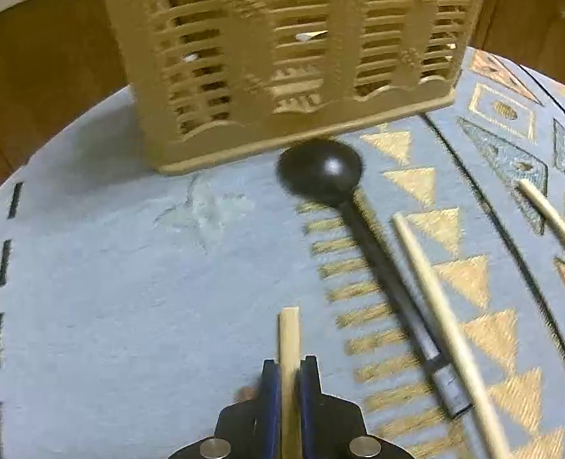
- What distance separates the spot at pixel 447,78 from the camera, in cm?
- 20.6 cm
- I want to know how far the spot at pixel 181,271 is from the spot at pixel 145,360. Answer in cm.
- 3.9 cm
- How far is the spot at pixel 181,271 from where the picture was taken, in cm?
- 15.3 cm
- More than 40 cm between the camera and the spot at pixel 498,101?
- No
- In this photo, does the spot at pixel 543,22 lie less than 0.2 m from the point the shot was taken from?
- No
